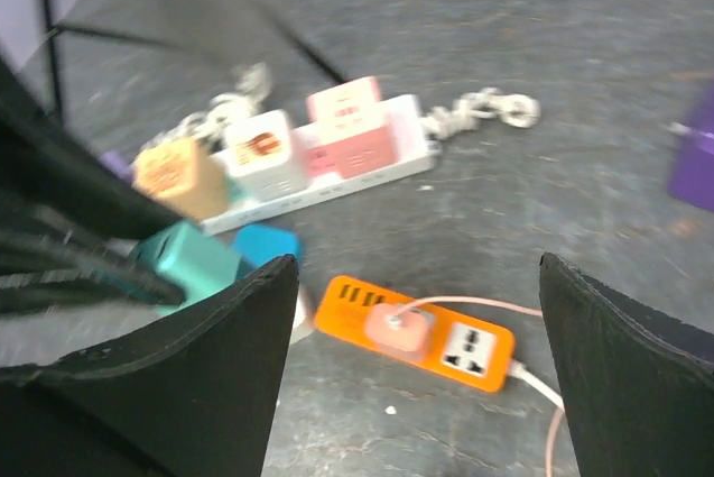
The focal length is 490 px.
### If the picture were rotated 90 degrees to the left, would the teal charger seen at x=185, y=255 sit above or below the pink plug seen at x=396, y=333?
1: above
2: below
2: below

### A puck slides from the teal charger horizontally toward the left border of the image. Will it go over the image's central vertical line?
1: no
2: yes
1: no

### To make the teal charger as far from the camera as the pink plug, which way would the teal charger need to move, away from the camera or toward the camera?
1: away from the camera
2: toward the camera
1: away from the camera

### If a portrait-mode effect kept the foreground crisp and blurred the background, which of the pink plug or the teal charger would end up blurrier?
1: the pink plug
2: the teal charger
1: the pink plug

